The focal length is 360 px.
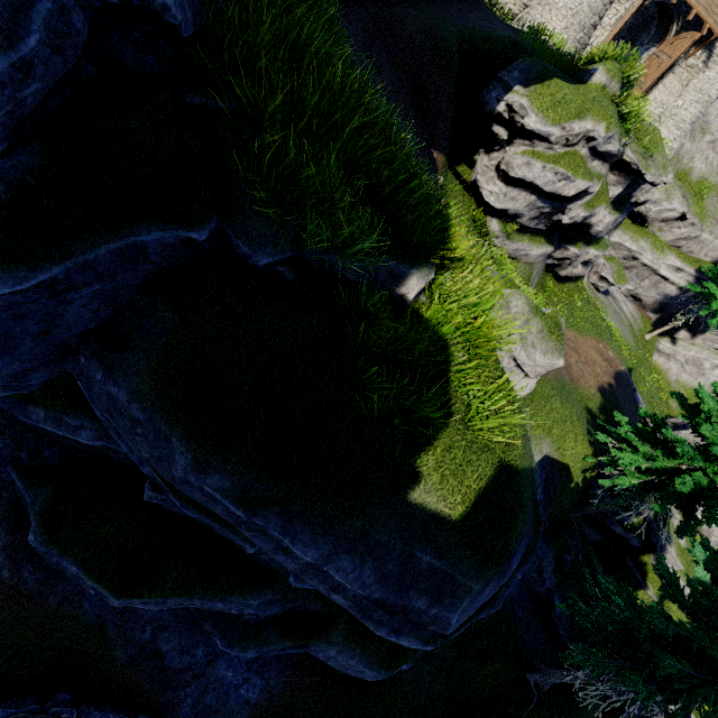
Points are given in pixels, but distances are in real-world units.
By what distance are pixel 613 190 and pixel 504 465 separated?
17794mm

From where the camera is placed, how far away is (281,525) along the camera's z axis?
3770mm

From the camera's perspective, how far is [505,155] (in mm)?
13367

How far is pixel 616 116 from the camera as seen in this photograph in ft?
43.3

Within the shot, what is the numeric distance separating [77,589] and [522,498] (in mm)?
9152

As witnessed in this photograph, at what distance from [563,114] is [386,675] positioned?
17.5 metres

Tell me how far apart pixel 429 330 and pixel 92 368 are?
385 cm

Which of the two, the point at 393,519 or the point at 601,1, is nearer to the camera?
the point at 393,519

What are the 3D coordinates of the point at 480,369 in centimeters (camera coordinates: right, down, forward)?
(179, 16, 529)

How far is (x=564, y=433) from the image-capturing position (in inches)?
530

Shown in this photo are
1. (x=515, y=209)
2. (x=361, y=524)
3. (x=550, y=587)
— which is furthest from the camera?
(x=515, y=209)

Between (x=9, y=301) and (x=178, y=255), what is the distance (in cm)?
142

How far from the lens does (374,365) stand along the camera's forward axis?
4.39 m

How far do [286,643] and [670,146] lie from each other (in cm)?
3082

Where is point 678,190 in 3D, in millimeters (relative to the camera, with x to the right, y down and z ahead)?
(23491, -12427, 26422)

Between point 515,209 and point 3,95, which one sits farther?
point 515,209

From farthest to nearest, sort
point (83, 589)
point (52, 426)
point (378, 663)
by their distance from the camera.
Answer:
point (378, 663), point (83, 589), point (52, 426)

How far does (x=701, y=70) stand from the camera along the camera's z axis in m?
20.8

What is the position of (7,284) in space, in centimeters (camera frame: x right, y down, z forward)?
(-268, -57, 273)

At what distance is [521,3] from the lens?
2167cm

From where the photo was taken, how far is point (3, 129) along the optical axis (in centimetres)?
260

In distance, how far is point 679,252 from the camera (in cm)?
2728

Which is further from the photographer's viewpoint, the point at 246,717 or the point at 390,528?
the point at 246,717
